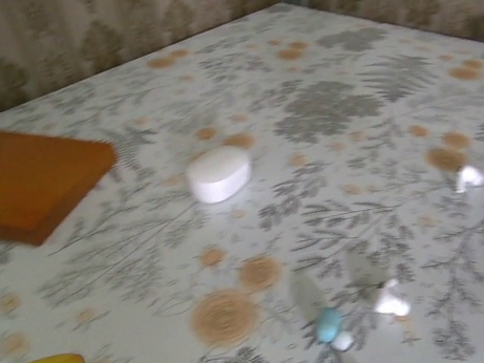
> open gripper how much for the charging case? Roughly is fine. Say it as you would aloud.
Six centimetres.
> Tell me how far into the scene the charging case sits, measured from the camera. Roughly is fine. Say it as you would aloud.
Thirty-three centimetres.
